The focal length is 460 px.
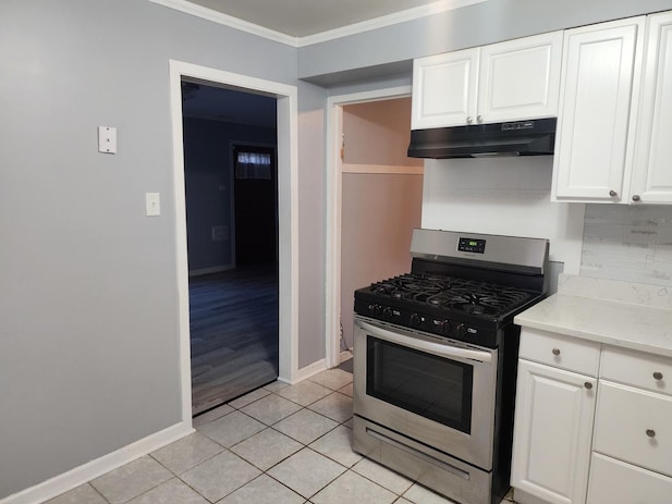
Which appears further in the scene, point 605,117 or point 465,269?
point 465,269

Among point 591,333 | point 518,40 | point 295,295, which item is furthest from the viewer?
point 295,295

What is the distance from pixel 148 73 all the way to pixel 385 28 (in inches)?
50.4

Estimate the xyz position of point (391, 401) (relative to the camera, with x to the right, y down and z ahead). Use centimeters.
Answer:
(27, 73, 224)

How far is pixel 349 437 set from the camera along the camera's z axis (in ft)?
8.49

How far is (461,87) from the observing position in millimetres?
2277

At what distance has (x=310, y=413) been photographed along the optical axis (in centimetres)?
286

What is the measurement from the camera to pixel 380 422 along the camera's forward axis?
7.53 feet

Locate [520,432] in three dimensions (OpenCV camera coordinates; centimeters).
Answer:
(78, 76, 194)

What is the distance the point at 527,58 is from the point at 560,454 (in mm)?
1696

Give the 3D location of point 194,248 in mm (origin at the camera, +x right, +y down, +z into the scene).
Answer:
(-2114, -48, 6829)

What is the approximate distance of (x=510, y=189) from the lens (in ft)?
8.10

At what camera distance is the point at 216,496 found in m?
2.08

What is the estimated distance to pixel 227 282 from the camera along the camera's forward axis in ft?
21.1

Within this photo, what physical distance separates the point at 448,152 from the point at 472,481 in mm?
1530

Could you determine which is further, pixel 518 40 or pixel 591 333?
pixel 518 40

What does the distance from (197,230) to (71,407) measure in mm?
4971

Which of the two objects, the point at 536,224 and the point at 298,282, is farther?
the point at 298,282

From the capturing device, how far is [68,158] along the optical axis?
6.51 ft

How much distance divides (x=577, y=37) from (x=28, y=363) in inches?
107

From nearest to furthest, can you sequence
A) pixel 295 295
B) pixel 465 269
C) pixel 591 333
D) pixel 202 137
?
pixel 591 333 → pixel 465 269 → pixel 295 295 → pixel 202 137

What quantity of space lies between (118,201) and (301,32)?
5.00 ft

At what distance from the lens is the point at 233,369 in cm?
345
